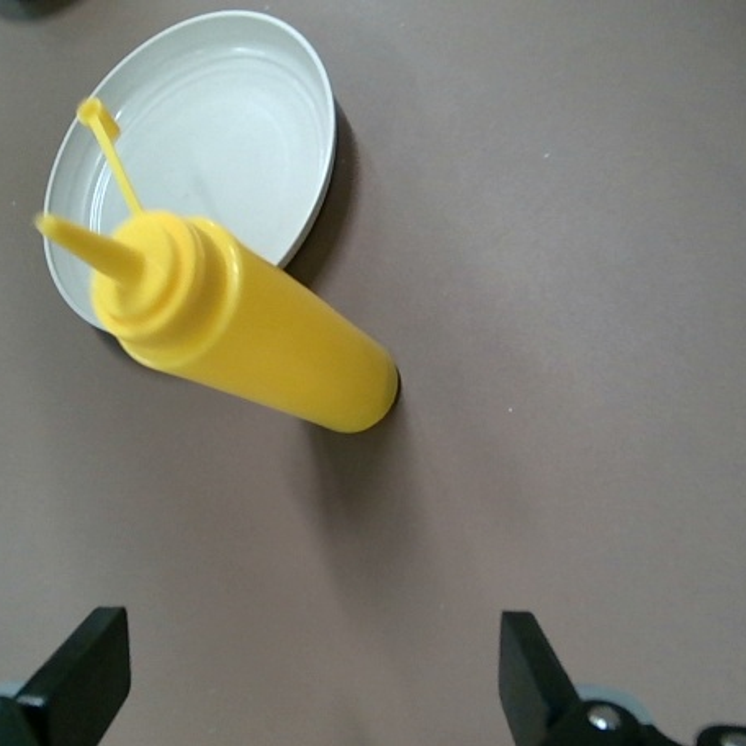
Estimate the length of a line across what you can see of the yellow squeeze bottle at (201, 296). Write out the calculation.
Actual span ≈ 4.5 cm
Edges: (143, 363), (244, 247)
Span in pixels = sqrt((244 - 143)^2 + (363 - 247)^2) = 154 px
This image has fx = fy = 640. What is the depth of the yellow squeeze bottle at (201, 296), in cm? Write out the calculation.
Distance from the camera = focal length * actual span / span in pixels = 640 * 4.5 / 154 = 18.7 cm
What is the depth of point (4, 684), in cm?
35.5
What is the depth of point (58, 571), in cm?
35.7
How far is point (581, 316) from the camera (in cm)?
27.7
